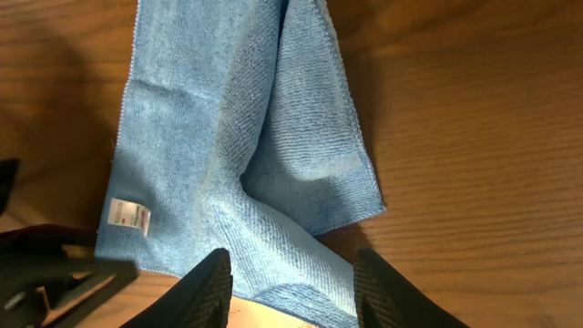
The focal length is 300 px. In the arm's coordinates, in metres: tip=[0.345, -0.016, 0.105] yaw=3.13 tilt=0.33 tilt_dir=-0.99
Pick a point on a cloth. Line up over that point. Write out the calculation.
Cloth: pixel (241, 160)
Spot straight below the gripper: (320, 188)
Error right in the picture ≈ -0.041 m
Error up in the picture ≈ 0.025 m
Picture right, in the arm's axes = (cos(yaw), sin(yaw)) = (cos(3.13), sin(3.13)) = (-1.000, 0.012)
Picture up, in the arm's axes = (-sin(yaw), cos(yaw)) = (-0.012, -1.000)
Move = error right × picture right + error up × picture up = -0.041 × (-1.000, 0.012) + 0.025 × (-0.012, -1.000) = (0.041, -0.025) m
Target = tip + move = (0.345, -0.016) + (0.041, -0.025) = (0.386, -0.041) m
Length of the move = √(0.041² + (-0.025)²) = 0.048 m
Lined up already (within 0.02 m)? 0.048 ≥ 0.02, so no
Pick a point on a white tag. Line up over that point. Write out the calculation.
White tag: pixel (130, 213)
Spot straight below the gripper: (320, 188)
Error right in the picture ≈ -0.156 m
Error up in the picture ≈ -0.030 m
Picture right, in the arm's axes = (cos(yaw), sin(yaw)) = (cos(3.13), sin(3.13)) = (-1.000, 0.012)
Picture up, in the arm's axes = (-sin(yaw), cos(yaw)) = (-0.012, -1.000)
Move = error right × picture right + error up × picture up = -0.156 × (-1.000, 0.012) + (-0.030) × (-0.012, -1.000) = (0.156, 0.028) m
Target = tip + move = (0.345, -0.016) + (0.156, 0.028) = (0.501, 0.012) m
Length of the move = √(0.156² + 0.028²) = 0.158 m
Lined up already (within 0.02 m)? 0.158 ≥ 0.02, so no
